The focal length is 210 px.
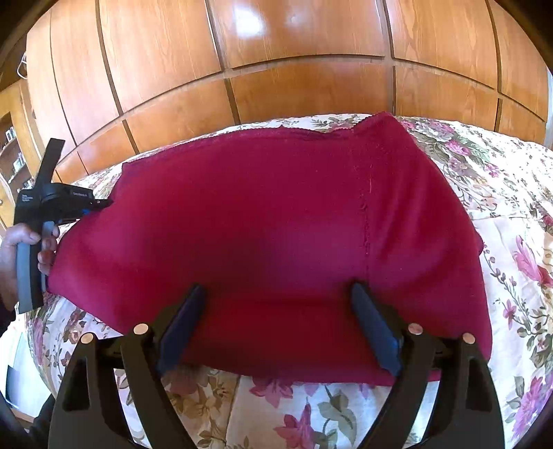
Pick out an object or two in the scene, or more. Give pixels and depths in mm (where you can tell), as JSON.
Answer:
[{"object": "floral bedspread", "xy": [511, 213]}, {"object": "dark red garment", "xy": [277, 224], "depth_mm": 124}, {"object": "wooden panelled wardrobe", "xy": [294, 68], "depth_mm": 375}]

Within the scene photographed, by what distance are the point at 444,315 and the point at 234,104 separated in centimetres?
55.7

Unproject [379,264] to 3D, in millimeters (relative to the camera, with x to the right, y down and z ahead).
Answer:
(57, 17, 107)

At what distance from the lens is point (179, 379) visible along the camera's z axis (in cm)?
8.7

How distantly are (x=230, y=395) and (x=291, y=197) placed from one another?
4.68 inches

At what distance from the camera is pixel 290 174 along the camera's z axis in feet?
0.474

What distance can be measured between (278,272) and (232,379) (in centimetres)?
6.3

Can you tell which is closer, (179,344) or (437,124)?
(179,344)

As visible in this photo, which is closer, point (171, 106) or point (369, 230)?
point (369, 230)

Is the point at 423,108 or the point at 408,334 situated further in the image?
the point at 423,108

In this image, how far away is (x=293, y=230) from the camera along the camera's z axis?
0.396 ft

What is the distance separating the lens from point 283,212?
12.7 centimetres

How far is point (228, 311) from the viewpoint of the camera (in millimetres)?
108

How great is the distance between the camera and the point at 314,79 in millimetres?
388

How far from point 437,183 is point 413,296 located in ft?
0.291

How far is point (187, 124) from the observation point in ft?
1.650

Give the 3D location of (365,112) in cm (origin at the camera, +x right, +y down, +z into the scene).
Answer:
(21.2, -28.9, 41.8)

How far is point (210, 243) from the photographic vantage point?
0.128 meters
